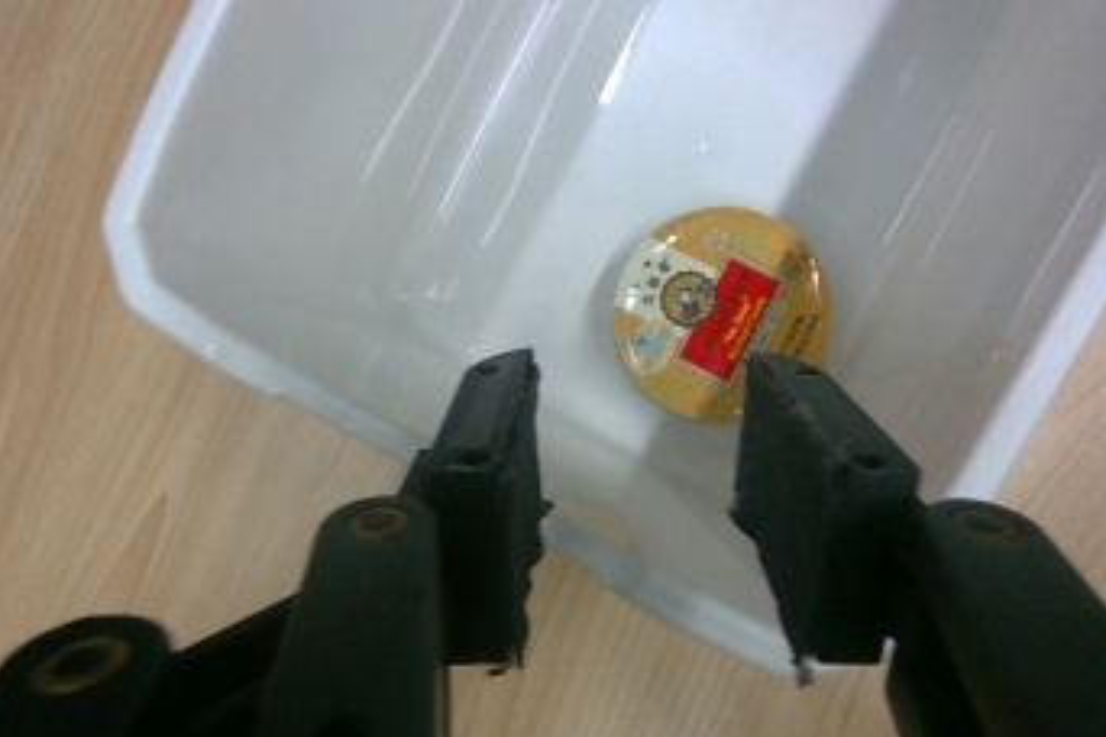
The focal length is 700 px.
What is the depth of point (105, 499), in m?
0.286
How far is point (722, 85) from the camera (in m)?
0.251
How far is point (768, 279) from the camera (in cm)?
22.4
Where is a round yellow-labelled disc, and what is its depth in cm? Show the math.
Location: (719, 311)
Opposite edges: (631, 373), (804, 243)
Apparent size = √((804 - 631)² + (373 - 243)²) = 216 px
Physical size ≈ 6.9 cm
Depth = focal length · physical size / apparent size = 700 · 6.9 / 216 = 22.4 cm
